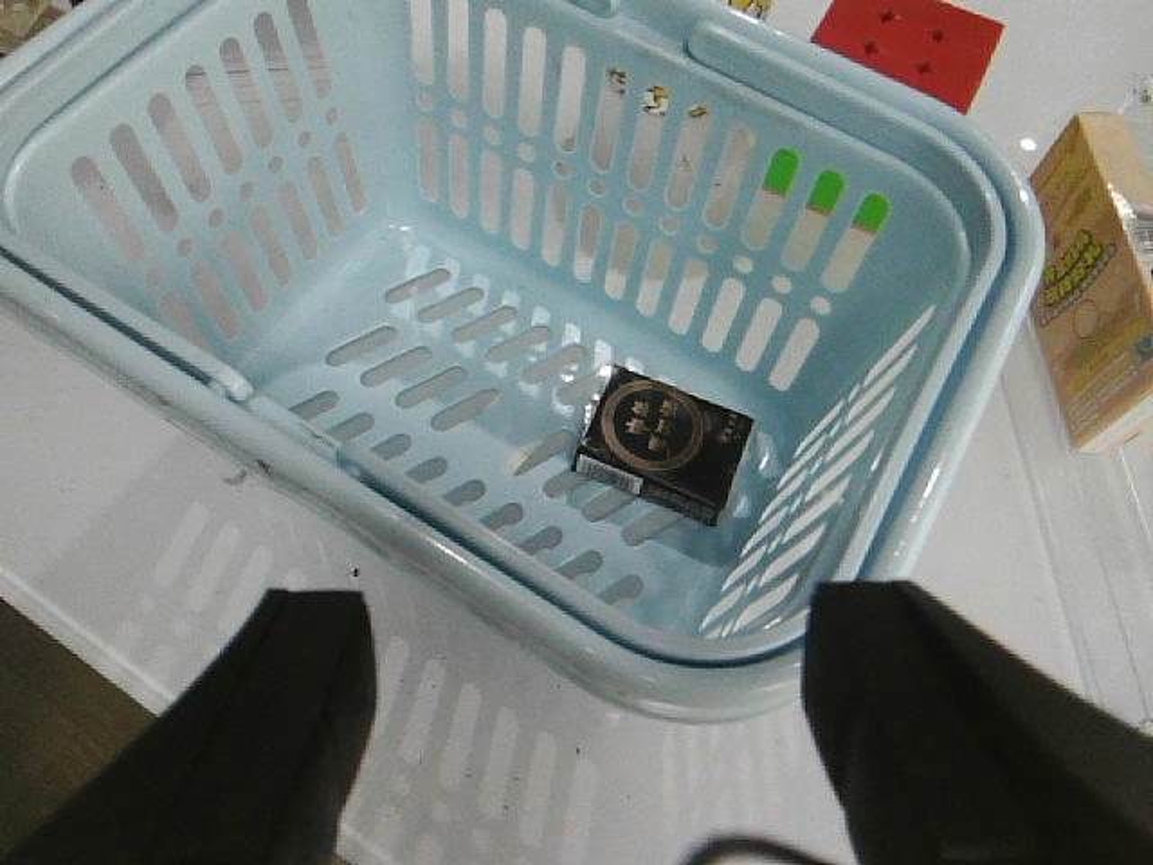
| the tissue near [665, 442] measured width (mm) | 72 |
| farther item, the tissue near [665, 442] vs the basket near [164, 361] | tissue |
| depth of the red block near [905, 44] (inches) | 18.4 |
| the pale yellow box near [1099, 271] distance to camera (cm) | 43.7 |
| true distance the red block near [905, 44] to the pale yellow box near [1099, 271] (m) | 0.152 |
